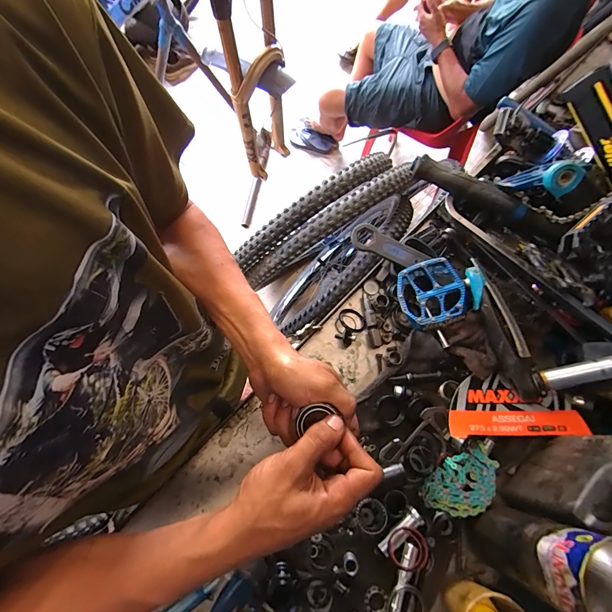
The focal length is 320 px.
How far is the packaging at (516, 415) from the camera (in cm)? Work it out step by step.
Edge pixels: (447, 421), (582, 417)
Actual size ≈ 20.5 cm
Apparent size = sqrt((582 - 447)^2 + (421 - 417)^2) = 135 px
Depth = focal length * actual size / apparent size = 320 * 20.5 / 135 = 48.6 cm
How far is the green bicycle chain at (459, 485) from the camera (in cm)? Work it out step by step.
Edge pixels: (421, 489), (496, 489)
Actual size ≈ 10.5 cm
Apparent size = 496 - 421 = 75 px
Depth = focal length * actual size / apparent size = 320 * 10.5 / 75 = 44.8 cm
